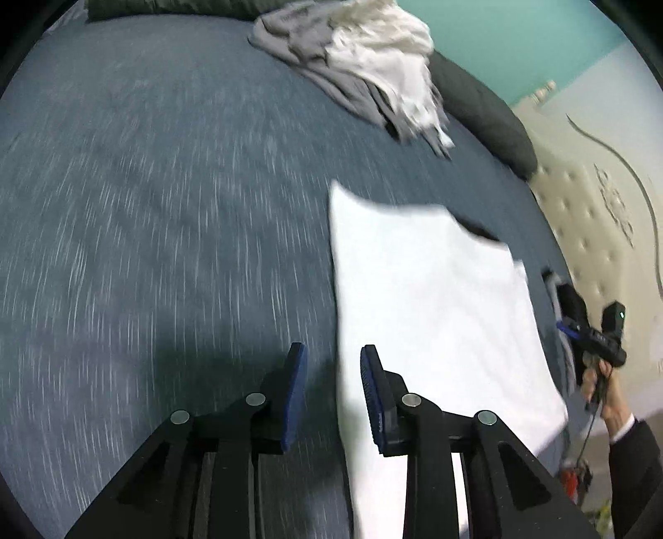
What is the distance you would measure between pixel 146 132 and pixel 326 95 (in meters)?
0.23

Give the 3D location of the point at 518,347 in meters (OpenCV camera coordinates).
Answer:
(0.287, 0.099, 0.310)

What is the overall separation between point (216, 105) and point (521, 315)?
0.51 m

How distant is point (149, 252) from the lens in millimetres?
113

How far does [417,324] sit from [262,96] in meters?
0.27

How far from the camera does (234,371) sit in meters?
0.12

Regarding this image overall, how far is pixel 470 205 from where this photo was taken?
376 mm

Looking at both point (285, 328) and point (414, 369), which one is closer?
point (285, 328)

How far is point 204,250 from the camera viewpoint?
132mm

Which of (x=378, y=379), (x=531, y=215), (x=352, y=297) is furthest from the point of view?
(x=531, y=215)

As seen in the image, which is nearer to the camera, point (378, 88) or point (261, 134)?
point (261, 134)

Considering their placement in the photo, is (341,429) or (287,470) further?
(341,429)

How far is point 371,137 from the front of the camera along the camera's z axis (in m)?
0.29

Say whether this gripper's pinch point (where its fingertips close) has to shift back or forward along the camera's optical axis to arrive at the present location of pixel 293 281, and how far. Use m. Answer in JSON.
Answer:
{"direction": "forward", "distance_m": 0.028}

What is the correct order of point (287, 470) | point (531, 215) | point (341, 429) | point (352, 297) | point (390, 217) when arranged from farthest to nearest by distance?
point (531, 215)
point (390, 217)
point (352, 297)
point (341, 429)
point (287, 470)

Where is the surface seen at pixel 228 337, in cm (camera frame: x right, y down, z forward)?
(-5.5, 2.9, 12.6)

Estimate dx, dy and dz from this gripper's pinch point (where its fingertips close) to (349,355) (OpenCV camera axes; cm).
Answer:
(1.2, 1.2, 3.1)

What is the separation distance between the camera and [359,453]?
0.466 feet

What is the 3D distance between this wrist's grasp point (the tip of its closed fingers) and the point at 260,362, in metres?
0.04

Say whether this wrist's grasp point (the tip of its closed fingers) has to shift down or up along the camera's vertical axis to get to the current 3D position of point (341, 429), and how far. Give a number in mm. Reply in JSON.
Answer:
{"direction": "down", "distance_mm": 57}

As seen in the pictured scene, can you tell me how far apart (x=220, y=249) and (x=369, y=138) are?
244 millimetres

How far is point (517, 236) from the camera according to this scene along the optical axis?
0.47 m

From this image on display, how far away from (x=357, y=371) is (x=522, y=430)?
0.32 metres

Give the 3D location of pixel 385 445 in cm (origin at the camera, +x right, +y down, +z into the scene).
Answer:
(1.5, 4.7, 6.2)

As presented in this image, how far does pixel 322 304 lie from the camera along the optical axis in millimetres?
165

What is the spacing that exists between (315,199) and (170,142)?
0.12 metres

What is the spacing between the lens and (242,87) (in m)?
0.20
